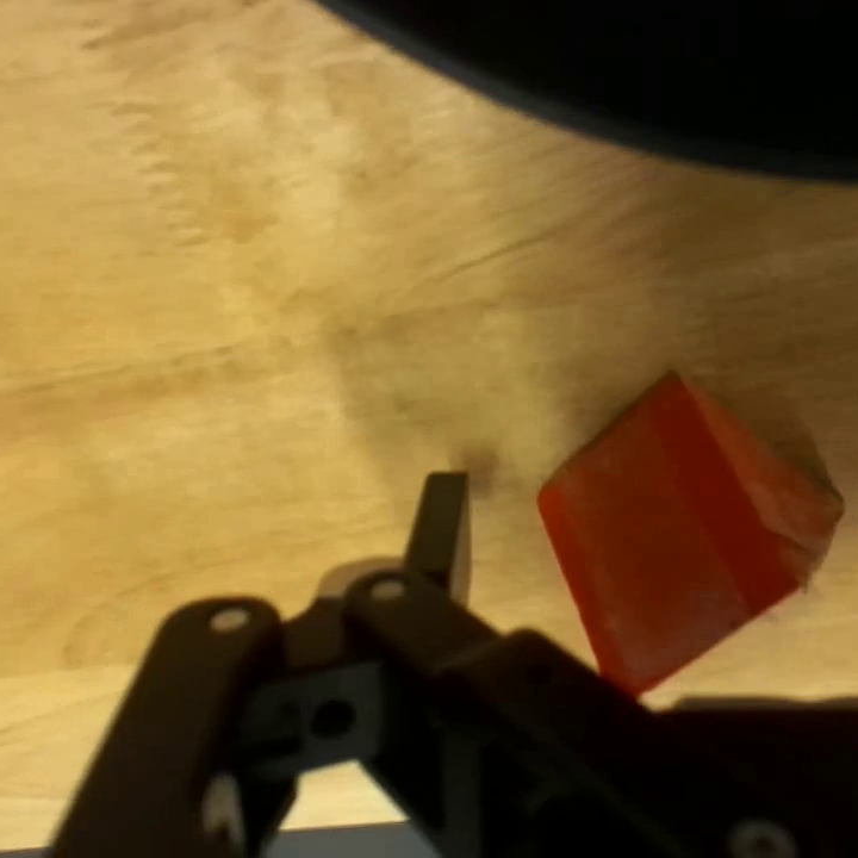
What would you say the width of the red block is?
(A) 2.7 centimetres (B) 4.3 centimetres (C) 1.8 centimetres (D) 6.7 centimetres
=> (B)
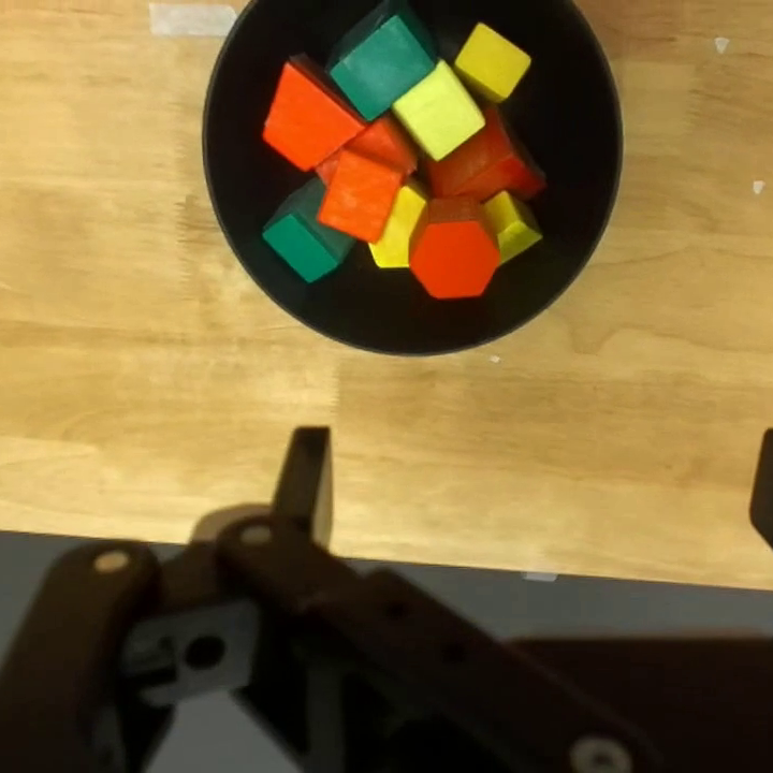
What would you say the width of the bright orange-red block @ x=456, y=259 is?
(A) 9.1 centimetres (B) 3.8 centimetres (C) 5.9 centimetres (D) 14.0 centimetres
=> (B)
